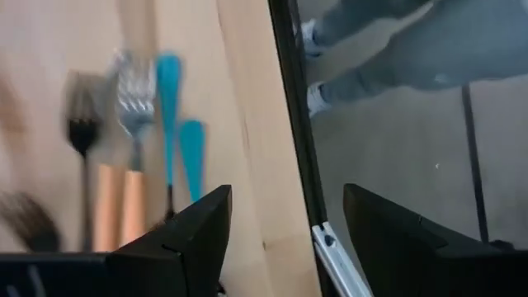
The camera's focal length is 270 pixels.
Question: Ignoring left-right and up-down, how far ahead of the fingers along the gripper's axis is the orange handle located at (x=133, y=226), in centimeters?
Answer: 8.5

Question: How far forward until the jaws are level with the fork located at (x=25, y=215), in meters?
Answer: 0.075

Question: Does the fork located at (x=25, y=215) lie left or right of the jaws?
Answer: left

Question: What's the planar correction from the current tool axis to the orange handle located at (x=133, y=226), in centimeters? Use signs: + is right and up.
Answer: [-11.8, -7.6]

